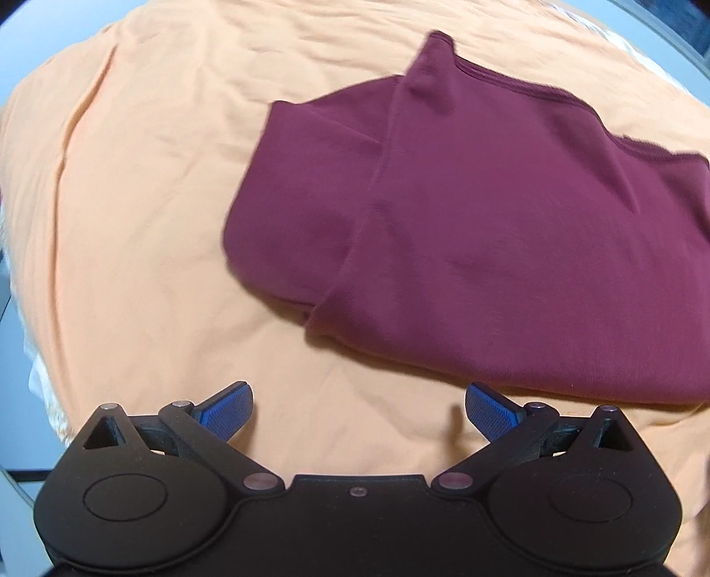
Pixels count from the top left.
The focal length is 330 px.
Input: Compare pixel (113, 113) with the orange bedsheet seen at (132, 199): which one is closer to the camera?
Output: The orange bedsheet seen at (132, 199)
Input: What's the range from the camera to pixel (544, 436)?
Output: ~0.077 metres
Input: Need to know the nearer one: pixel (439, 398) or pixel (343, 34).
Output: Pixel (439, 398)
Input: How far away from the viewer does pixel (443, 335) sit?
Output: ~0.160 metres
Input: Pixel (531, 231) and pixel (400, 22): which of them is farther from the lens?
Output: Pixel (400, 22)
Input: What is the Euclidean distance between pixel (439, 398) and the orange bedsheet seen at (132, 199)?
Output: ~0.269 metres
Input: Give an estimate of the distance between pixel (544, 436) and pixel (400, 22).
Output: ~0.442 metres
